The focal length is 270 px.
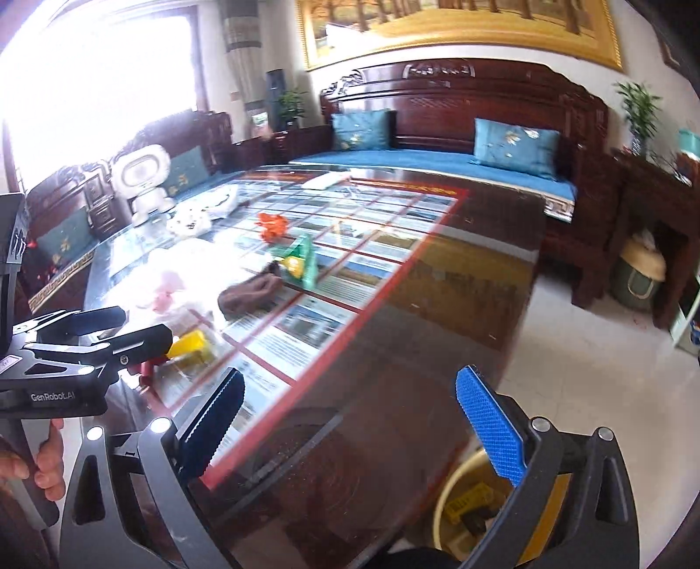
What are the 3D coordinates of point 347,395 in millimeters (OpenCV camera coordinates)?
(-1, 80, 203)

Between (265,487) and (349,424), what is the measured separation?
0.262ft

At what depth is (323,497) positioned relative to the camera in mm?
138

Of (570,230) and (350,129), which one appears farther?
(350,129)

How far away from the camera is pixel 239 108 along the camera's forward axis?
6.400 feet

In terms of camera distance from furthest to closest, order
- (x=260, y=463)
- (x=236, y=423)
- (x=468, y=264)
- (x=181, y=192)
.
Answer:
(x=181, y=192) → (x=468, y=264) → (x=236, y=423) → (x=260, y=463)

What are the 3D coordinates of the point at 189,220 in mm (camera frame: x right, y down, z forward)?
(-359, -165, 513)

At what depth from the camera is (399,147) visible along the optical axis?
169.2 centimetres

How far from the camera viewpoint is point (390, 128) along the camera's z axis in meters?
1.621

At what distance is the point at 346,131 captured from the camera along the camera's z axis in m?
1.761

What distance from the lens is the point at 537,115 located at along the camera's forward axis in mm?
964

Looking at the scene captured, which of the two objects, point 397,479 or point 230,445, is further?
point 230,445

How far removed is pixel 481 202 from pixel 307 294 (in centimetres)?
44.2

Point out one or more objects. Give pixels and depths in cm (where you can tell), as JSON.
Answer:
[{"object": "side cabinet", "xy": [647, 210]}, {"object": "yellow bin", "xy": [463, 503]}, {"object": "wooden sofa", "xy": [460, 127], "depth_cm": 133.5}, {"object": "orange wrapper", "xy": [271, 228], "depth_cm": 42.8}, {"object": "white robot toy", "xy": [142, 179], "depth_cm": 75.2}, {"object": "brown crumpled wad", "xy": [246, 295], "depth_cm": 30.2}]

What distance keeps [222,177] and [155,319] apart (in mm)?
1784

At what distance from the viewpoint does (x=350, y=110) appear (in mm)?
1780

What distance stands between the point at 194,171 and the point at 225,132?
0.481 metres

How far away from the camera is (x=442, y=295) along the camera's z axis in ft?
0.938
